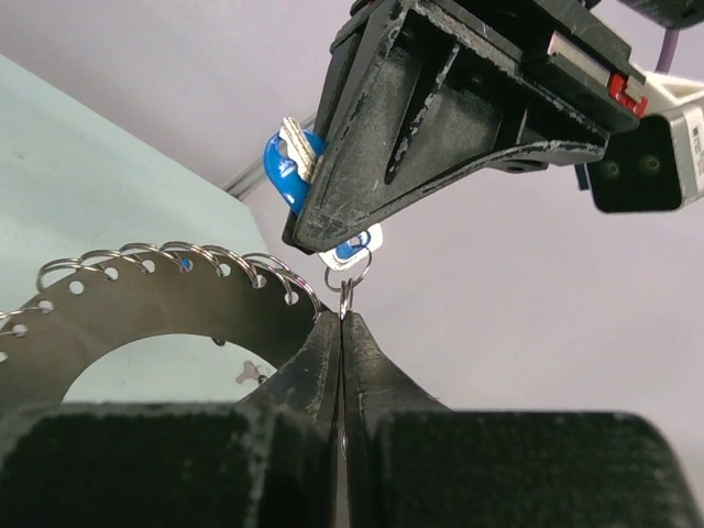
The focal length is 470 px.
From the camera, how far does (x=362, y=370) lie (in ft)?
0.309

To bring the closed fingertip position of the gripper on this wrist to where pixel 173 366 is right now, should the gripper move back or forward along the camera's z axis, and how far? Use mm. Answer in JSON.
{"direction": "forward", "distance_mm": 312}

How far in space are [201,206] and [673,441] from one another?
0.712 meters

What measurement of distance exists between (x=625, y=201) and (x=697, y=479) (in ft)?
1.677

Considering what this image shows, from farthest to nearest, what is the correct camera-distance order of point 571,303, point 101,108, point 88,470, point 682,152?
point 101,108 → point 571,303 → point 682,152 → point 88,470

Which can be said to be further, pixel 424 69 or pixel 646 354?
pixel 646 354

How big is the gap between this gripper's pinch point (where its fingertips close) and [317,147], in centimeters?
5.6

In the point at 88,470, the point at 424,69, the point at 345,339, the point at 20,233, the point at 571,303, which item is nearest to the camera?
the point at 88,470

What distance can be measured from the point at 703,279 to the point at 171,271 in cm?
66.9

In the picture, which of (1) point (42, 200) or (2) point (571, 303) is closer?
(1) point (42, 200)

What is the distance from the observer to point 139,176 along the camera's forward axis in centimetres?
62.8

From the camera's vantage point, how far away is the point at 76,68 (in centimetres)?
64.2

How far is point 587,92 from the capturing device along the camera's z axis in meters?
0.161

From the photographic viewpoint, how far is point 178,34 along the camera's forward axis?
2.198ft

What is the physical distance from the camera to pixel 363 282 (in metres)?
0.786

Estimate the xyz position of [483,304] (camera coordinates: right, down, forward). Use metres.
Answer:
(0.192, 0.059, 0.697)

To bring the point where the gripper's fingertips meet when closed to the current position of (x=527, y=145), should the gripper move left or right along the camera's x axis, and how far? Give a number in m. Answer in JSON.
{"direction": "right", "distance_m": 0.066}

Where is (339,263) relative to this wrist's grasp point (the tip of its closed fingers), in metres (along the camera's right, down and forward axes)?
(-0.001, -0.018, 0.015)

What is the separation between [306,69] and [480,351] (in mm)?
546

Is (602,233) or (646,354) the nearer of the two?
(646,354)

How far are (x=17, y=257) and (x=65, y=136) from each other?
0.220m

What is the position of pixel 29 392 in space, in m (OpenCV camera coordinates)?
(-0.098, 0.039, 0.140)

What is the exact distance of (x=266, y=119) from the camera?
33.99 inches

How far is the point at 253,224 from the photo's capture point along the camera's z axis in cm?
88.8

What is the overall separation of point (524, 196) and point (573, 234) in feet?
0.302

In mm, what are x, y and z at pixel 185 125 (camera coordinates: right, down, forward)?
(-283, -234, 795)

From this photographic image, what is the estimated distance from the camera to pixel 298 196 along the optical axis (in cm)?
15.3
